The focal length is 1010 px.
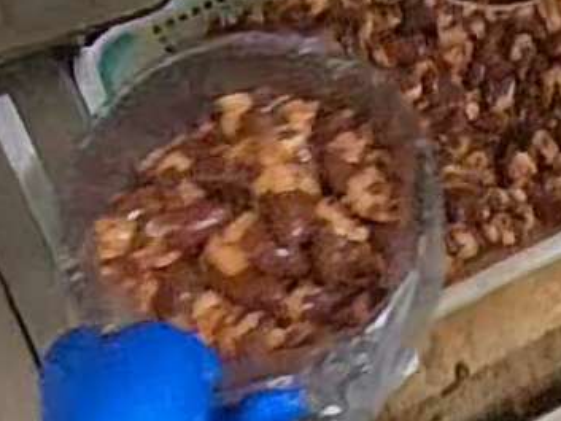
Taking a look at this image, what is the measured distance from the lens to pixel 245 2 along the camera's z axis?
2.432 feet

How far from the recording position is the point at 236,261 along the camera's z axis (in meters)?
0.457

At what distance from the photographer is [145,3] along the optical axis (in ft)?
1.814

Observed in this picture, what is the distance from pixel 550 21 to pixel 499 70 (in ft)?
0.185

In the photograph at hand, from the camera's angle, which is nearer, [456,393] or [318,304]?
[318,304]

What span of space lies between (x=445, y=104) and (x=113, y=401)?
47.5cm

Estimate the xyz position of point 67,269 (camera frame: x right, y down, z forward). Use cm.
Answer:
(-8.7, 2.4, 43.1)

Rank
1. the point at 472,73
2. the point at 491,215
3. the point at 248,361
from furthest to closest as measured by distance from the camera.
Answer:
1. the point at 472,73
2. the point at 491,215
3. the point at 248,361

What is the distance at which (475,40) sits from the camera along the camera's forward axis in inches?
30.50

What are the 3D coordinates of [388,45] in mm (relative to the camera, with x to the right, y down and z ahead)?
(83, -127, 770)

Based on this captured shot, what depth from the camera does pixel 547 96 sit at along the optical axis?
0.749m

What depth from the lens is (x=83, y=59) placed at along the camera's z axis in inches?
28.33

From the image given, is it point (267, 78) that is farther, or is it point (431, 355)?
point (431, 355)

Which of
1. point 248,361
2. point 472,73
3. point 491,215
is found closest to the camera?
point 248,361

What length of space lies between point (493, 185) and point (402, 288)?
14.10 inches

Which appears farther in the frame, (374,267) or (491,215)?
(491,215)

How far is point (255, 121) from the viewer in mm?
502

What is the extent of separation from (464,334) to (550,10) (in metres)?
0.254

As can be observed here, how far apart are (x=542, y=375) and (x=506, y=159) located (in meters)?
0.167

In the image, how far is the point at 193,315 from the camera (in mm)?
459

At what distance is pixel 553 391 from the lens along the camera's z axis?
74.5 centimetres

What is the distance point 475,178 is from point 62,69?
306mm

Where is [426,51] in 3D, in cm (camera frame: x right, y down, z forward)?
(11.3, -12.3, 77.2)
